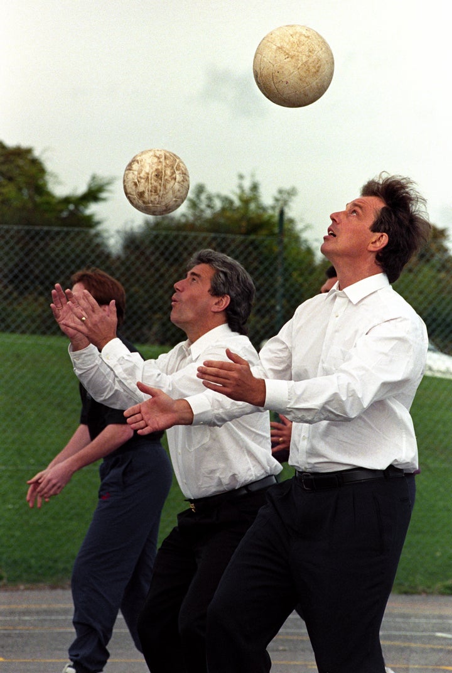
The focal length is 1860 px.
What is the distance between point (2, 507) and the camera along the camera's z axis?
16.9 metres

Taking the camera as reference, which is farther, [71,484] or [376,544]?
[71,484]

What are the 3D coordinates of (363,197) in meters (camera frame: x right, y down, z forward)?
(0.55, -0.56, 7.47)

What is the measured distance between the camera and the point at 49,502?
1656 cm

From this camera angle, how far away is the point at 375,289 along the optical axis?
23.0 feet

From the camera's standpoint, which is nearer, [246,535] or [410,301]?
[246,535]

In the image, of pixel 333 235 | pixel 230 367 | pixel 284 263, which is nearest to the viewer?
pixel 230 367

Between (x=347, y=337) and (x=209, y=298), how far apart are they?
1769mm

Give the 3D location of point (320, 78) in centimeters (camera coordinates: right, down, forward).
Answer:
(46, -126, 910)

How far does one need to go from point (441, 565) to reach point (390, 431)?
354 inches

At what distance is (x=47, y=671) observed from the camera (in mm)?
10180

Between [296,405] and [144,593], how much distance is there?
13.6 feet

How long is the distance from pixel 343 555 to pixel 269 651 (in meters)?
4.82

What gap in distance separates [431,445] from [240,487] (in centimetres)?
936

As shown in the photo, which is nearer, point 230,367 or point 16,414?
point 230,367

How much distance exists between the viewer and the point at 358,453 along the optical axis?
21.8 feet

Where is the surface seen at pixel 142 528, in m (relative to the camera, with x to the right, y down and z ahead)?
(-0.44, 1.01, 9.77)

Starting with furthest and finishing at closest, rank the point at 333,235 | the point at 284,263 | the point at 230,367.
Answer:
1. the point at 284,263
2. the point at 333,235
3. the point at 230,367

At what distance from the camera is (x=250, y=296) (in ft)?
29.0

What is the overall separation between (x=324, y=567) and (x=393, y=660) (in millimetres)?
4455

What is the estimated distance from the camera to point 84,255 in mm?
16406

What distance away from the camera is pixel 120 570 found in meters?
9.61

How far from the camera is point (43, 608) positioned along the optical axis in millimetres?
12883
